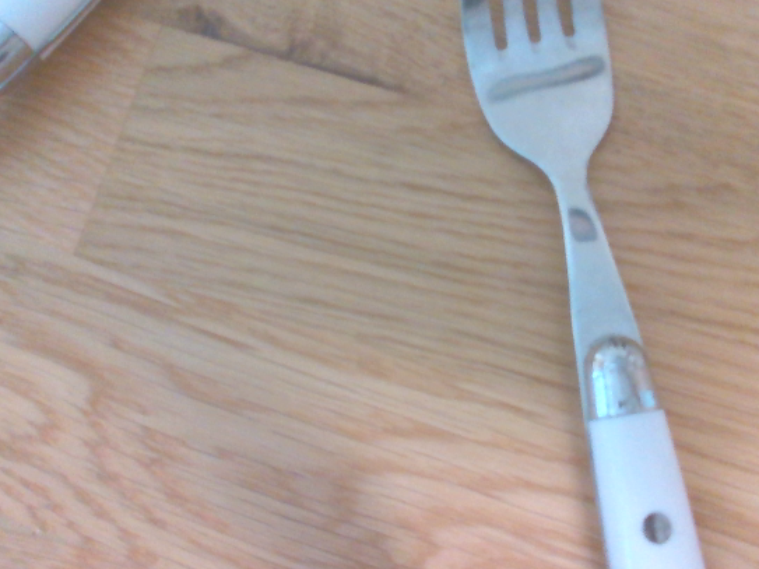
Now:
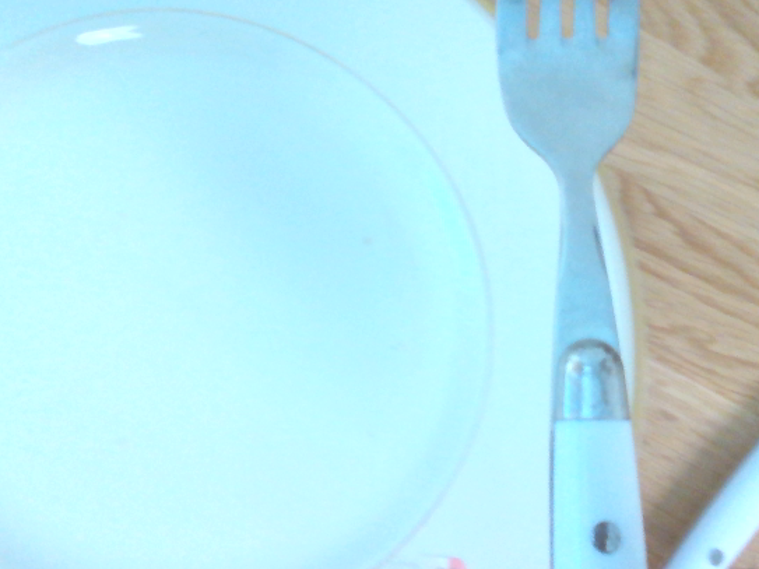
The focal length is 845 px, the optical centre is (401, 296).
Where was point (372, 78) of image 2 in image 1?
out of view
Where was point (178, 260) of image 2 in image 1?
out of view
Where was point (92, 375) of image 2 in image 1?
out of view
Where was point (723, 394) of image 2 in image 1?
out of view
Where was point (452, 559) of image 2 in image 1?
out of view
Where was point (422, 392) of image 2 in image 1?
out of view
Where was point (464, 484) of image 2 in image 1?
out of view
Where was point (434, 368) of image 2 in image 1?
out of view
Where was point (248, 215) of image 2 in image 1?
out of view
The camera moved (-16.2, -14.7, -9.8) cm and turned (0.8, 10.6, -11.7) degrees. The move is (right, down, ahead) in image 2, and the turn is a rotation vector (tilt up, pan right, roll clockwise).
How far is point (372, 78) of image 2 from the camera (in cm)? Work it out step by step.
Match in image 1: out of view, so can't triangulate
Depth by eye ~ 25.2 cm
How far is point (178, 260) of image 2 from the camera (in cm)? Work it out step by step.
Match in image 1: out of view, so can't triangulate
Depth by eye ~ 24.1 cm
